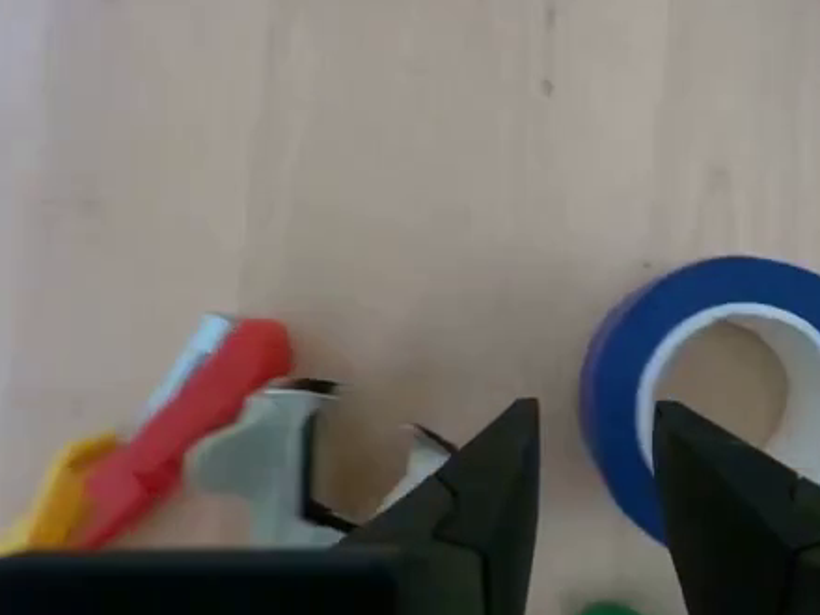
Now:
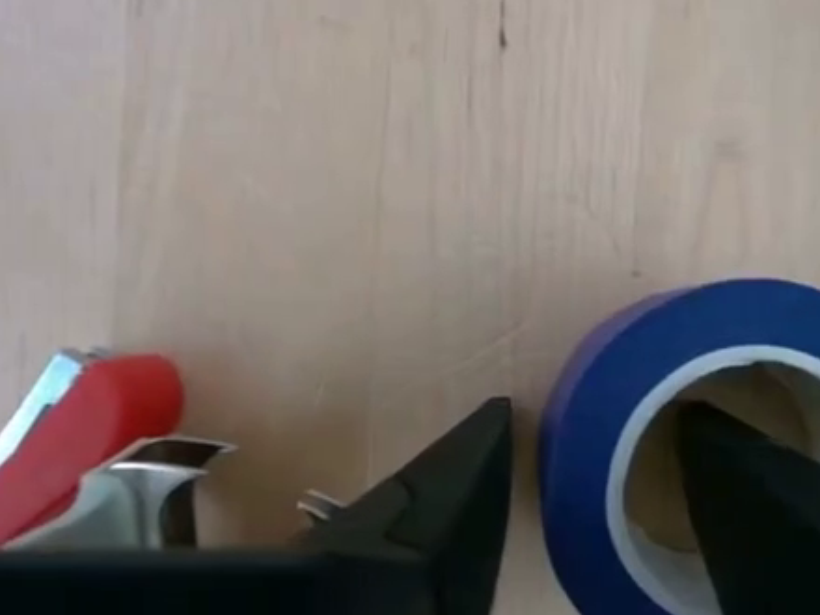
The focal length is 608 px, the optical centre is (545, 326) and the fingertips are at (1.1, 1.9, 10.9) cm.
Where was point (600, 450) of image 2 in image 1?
[628, 388]
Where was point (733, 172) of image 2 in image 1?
[722, 190]
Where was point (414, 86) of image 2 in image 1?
[481, 119]
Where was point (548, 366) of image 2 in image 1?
[585, 328]
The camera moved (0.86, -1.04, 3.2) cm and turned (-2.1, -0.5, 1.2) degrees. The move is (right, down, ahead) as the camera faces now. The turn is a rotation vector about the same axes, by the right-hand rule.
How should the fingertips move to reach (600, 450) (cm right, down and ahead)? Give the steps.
In image 1: (628, 388)
Lens distortion: small
With the camera's turn undone = (628, 388) rotated by (2.1, 0.5, -1.2) degrees = (634, 364)
Parallax in y = 364 - 450 = -86 px
Pixels from centre = 364 - 326 = 38 px
Depth = (focal length * move down - pixels from centre * move ahead) / parallax = (608 * (-1.04) - 38 * 3.2) / (-86) = (-632.32 - 121.6) / (-86) = -753.92 / (-86) = 8.8 cm
Right of the camera = (x - centre x) * depth / focal length = (600 - 545) * 8.8 / 608 = 0.8 cm
Down from the camera = (y - centre y) * depth / focal length = (450 - 326) * 8.8 / 608 = 1.8 cm
From the fingertips = (right, down, depth) - fingertips = (0.8, 1.8, 8.8) - (1.1, 1.9, 10.9) = (-0.3, -0.1, -2.1) cm
If I closed now, would that point be between the fingertips? yes
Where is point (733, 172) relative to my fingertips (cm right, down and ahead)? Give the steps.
In image 1: (722, 190)
Lens distortion: small
With the camera's turn undone = (722, 190) rotated by (2.1, 0.5, -1.2) degrees = (726, 162)
Parallax in y = 162 - 172 = -10 px
Pixels from centre = 162 - 326 = -164 px
Depth = (focal length * move down - pixels from centre * move ahead) / parallax = (608 * (-1.04) - (-164) * 3.2) / (-10) = (-632.32 - (-524.8)) / (-10) = -107.52 / (-10) = 10.8 cm
Right of the camera = (x - centre x) * depth / focal length = (733 - 545) * 10.8 / 608 = 3.3 cm
Down from the camera = (y - centre y) * depth / focal length = (172 - 326) * 10.8 / 608 = -2.7 cm
From the fingertips = (right, down, depth) - fingertips = (3.3, -2.7, 10.8) - (1.1, 1.9, 10.9) = (2.2, -4.6, -0.1) cm
If I closed now, would that point be between the fingertips? no
